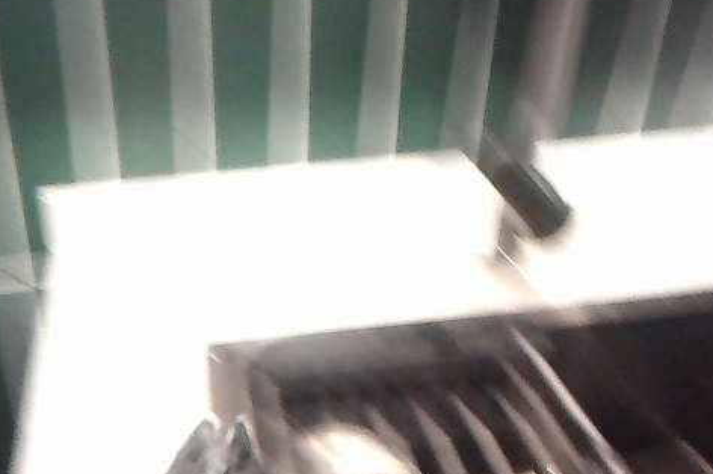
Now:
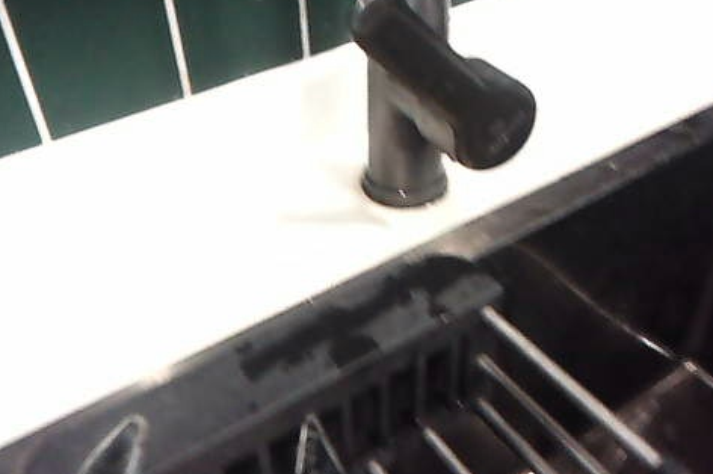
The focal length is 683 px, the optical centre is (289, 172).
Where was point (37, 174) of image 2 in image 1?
[268, 192]
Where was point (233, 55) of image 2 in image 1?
[400, 148]
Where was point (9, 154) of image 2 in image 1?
[257, 177]
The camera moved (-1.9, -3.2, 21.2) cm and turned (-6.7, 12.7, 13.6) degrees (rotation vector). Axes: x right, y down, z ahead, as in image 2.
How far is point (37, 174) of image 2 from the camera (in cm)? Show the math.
Match in image 1: (268, 192)
Lens distortion: small
Corrected for the turn = (268, 192) rotated by (6.7, -12.7, -13.6) degrees = (110, 135)
Parallax in x = 110 - 37 = 73 px
Pixels from centre = 110 - 289 = -179 px
Depth = (focal length * move right - pixels from centre * move ahead) / parallax = (683 * (-1.9) - (-179) * 21.2) / 73 = (-1297.7 - (-3794.8)) / 73 = 2497.1 / 73 = 34.2 cm
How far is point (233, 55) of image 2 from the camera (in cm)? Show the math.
Match in image 1: (400, 148)
Lens distortion: small
Corrected for the turn = (400, 148) rotated by (6.7, -12.7, -13.6) degrees = (231, 61)
Parallax in y = 61 - 55 = 6 px, too small to triangulate
Depth by eye: about 37.9 cm
